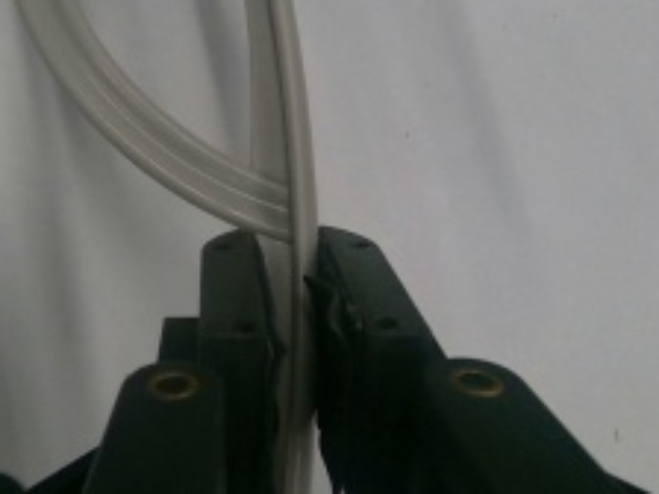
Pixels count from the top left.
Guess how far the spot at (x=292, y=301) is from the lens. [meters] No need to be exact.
Looks like 0.09 m.
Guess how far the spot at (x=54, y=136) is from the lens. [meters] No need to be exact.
Looks like 0.14 m.
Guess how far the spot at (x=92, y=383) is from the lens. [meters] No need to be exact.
Looks like 0.14 m.
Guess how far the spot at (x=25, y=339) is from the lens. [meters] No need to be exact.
Looks like 0.13 m.
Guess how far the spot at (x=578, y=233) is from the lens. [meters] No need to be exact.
Looks like 0.24 m.
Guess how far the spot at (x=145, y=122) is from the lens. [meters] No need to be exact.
Looks like 0.08 m.
